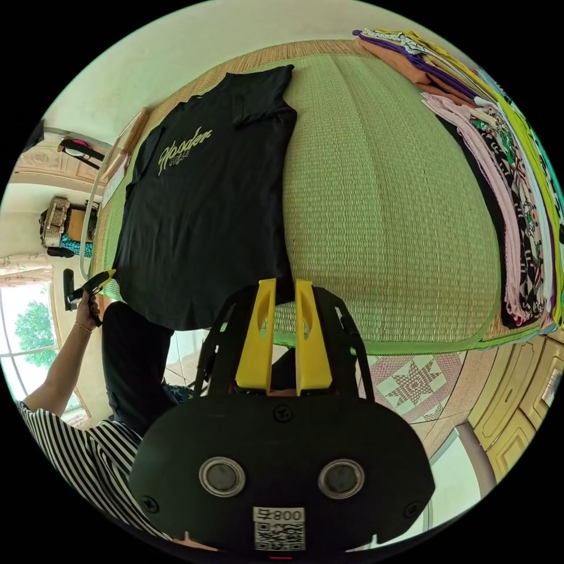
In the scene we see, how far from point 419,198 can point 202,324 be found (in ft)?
1.501

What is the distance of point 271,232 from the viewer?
0.255 m

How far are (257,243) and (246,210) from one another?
68 millimetres

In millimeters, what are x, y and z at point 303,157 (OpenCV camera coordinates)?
(33, -230, 242)

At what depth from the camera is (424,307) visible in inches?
7.53

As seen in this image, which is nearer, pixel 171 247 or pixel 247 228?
pixel 247 228

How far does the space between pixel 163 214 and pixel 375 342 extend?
55.8cm

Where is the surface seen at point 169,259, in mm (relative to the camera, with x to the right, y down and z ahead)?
(-280, -65, 341)

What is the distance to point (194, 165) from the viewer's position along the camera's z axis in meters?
0.317

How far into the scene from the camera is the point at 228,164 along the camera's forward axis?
0.281m

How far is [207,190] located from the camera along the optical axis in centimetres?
29.9

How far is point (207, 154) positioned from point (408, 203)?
0.445 metres

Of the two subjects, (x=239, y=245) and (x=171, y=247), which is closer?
(x=239, y=245)

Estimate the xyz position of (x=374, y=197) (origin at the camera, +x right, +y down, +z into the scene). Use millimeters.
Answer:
(136, -136, 209)

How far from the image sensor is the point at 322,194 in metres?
0.237

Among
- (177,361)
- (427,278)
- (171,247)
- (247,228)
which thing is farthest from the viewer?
(177,361)

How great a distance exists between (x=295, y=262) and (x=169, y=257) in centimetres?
31.1

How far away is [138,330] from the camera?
1.378 ft

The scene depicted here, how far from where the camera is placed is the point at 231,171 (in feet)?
0.913

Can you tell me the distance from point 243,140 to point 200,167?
0.127m

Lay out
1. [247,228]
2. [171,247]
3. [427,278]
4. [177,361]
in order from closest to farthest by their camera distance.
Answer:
[427,278] < [247,228] < [171,247] < [177,361]

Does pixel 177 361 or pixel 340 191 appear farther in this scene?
pixel 177 361

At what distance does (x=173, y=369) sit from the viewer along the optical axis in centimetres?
123.3
